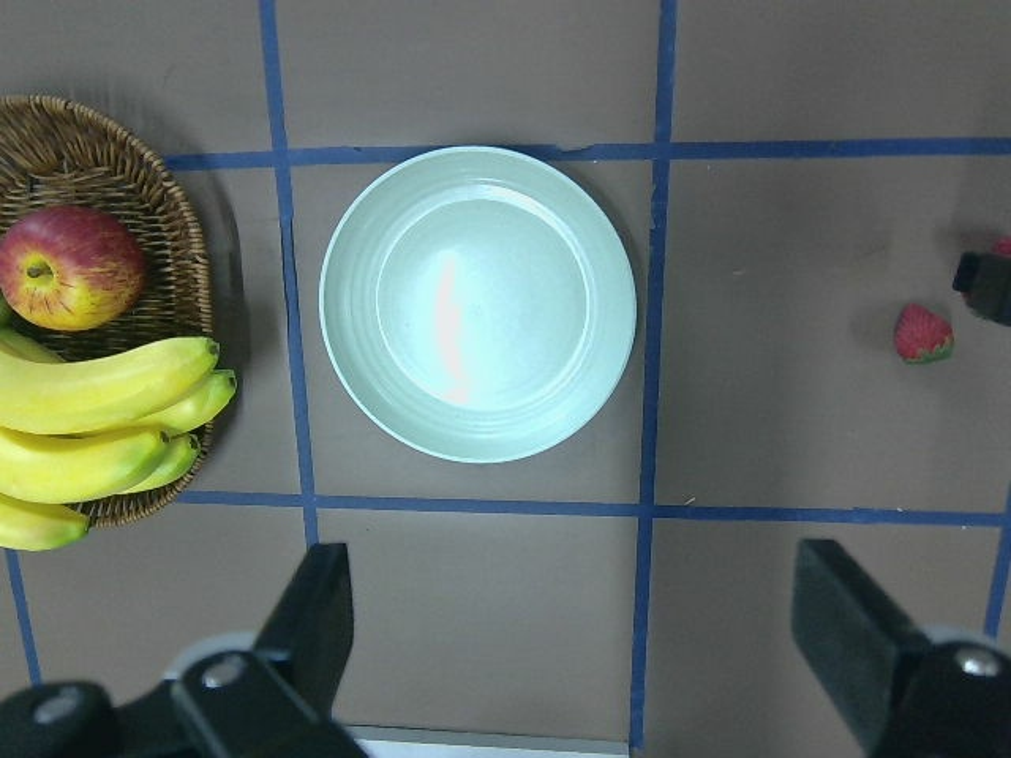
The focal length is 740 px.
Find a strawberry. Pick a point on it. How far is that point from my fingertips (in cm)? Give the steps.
Where the fingertips would meet: pixel (571, 555), depth ≈ 15.9 cm
Strawberry: pixel (924, 338), depth ≈ 43.6 cm
Ahead = object depth - fingertip depth = 43.6 - 15.9 = 27.7 cm
Right of the fingertips ≈ 22.9 cm
Down from the fingertips ≈ -6.1 cm
Distance = √(ahead² + right² + down²) = √(27.7² + 22.9² + (-6.1)²) = 36.5 cm
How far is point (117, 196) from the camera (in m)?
0.478
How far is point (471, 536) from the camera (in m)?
0.525
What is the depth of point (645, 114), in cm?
44.4
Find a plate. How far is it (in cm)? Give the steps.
Location: (479, 291)
Edge pixels: (364, 191), (589, 417)
Size in pixels = √((589 - 364)² + (417 - 191)²) = 319 px
True size ≈ 19.7 cm
Distance from the camera = focal length · true size / size in pixels = 740 · 19.7 / 319 = 45.7 cm
